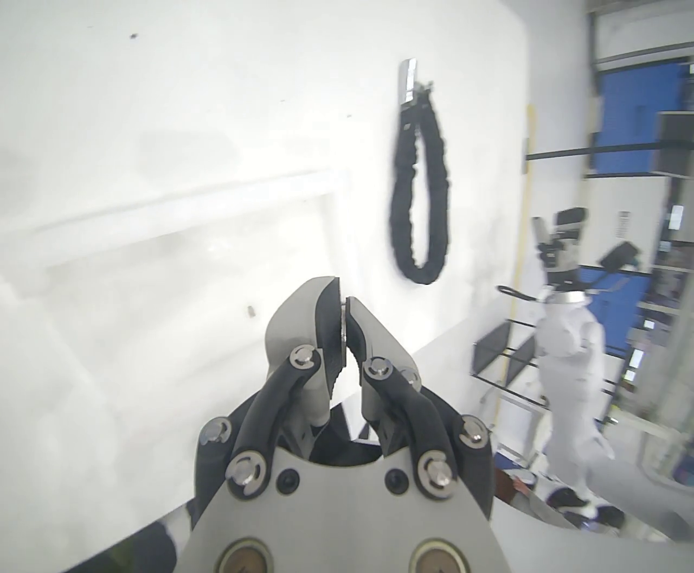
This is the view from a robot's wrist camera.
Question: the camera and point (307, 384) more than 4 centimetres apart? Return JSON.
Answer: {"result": true}

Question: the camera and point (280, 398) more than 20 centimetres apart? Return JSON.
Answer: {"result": false}

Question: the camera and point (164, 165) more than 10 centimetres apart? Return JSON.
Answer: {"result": true}

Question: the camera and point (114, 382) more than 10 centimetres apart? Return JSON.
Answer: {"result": true}

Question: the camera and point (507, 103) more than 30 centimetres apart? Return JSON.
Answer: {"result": true}

